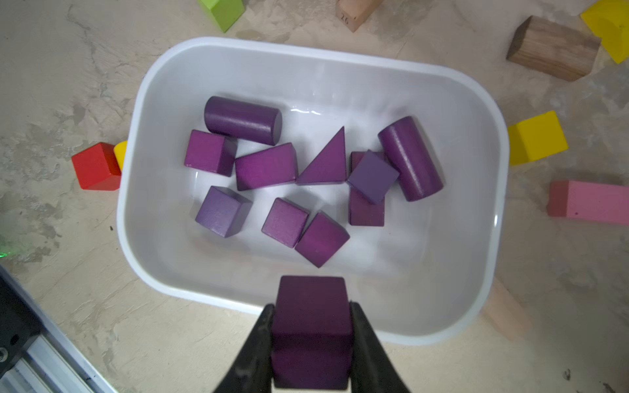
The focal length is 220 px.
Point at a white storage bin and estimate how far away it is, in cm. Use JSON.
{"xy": [306, 57], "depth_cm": 15.3}
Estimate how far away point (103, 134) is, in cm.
22.6
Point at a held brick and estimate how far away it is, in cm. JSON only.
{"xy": [311, 340], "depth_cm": 7.8}
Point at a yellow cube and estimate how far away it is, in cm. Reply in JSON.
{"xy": [537, 138], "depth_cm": 17.2}
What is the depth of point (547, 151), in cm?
17.1
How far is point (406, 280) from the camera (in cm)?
20.1
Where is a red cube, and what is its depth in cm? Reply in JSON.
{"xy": [97, 166], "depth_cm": 19.3}
